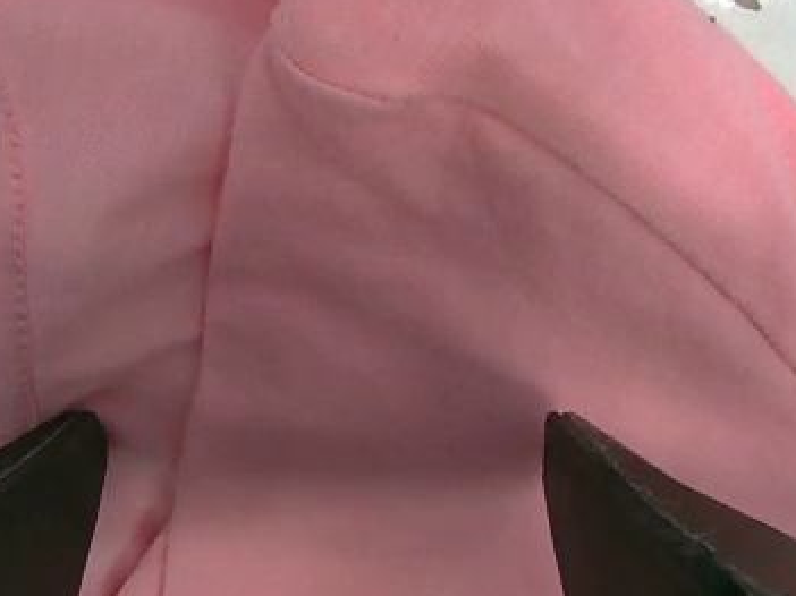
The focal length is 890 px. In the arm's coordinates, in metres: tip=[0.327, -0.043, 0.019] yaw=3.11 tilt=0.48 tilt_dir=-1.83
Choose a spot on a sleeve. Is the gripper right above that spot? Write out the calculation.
Sleeve: pixel (14, 232)
Where the gripper would land: (319, 429)
Error right in the picture ≈ -0.044 m
Error up in the picture ≈ 0.036 m
Picture right, in the arm's axes = (cos(yaw), sin(yaw)) = (cos(3.11), sin(3.11)) = (-1.000, 0.032)
Picture up, in the arm's axes = (-sin(yaw), cos(yaw)) = (-0.032, -1.000)
Move = error right · picture right + error up · picture up = -0.044 · (-1.000, 0.032) + 0.036 · (-0.032, -1.000) = (0.043, -0.037) m
Target = tip + move = (0.327, -0.043) + (0.043, -0.037) = (0.370, -0.080) m
Distance to move = √(0.043² + (-0.037)²) = 0.057 m
Lined up (within 0.02 m)? 0.057 ≥ 0.02, so no
